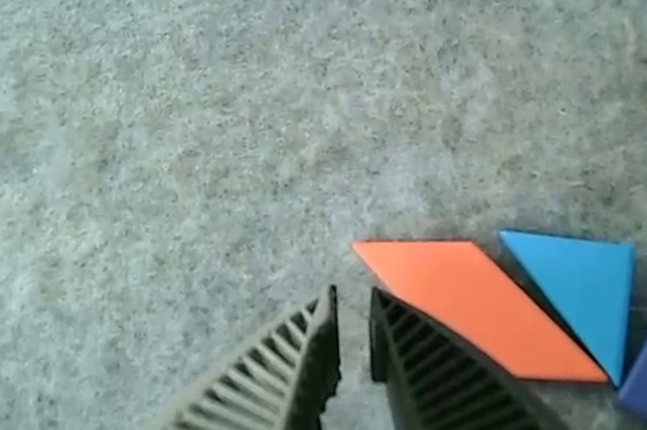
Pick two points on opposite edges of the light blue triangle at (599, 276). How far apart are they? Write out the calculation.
Actual span ≈ 2.4 cm
Edges: (556, 311), (634, 249)
Span in the image = √((634 − 556)² + (311 − 249)²) = 100 px
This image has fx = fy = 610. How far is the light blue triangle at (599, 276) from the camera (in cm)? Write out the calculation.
Distance from the camera = focal length × actual span ÷ span in the image = 610 × 2.4 ÷ 100 = 14.6 cm
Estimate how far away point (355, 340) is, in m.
0.166
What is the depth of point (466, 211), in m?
0.172
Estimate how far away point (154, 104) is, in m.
0.210
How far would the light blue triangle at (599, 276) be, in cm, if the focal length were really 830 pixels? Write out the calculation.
Distance from the camera = focal length × actual span ÷ span in the image = 830 × 2.4 ÷ 100 = 19.9 cm
